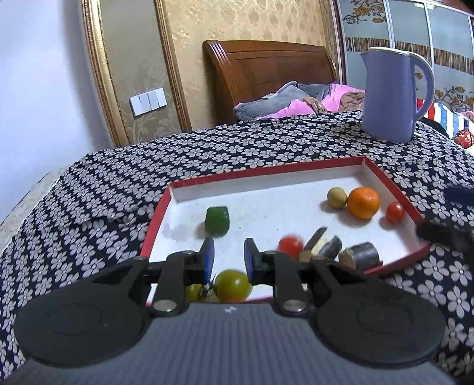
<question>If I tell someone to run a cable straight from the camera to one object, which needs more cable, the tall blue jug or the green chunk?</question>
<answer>the tall blue jug</answer>
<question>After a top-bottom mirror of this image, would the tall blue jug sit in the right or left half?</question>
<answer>right</answer>
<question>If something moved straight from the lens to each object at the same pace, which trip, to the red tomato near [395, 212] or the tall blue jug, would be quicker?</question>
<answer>the red tomato</answer>
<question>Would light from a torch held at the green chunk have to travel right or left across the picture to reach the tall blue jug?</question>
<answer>right</answer>
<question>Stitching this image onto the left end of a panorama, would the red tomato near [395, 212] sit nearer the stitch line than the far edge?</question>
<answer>yes</answer>
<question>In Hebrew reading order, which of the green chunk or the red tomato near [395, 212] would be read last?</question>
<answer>the green chunk</answer>
